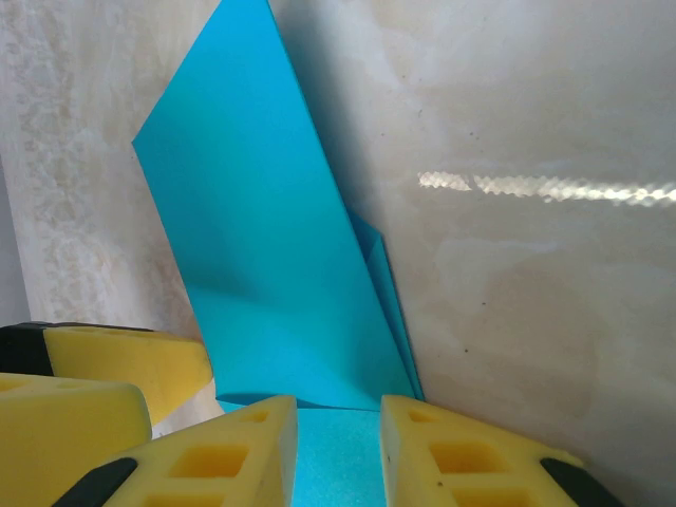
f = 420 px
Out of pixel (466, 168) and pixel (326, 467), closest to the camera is pixel (466, 168).
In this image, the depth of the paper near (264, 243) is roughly 11 centimeters.
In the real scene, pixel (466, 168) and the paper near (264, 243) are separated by 6 centimeters, point to point.
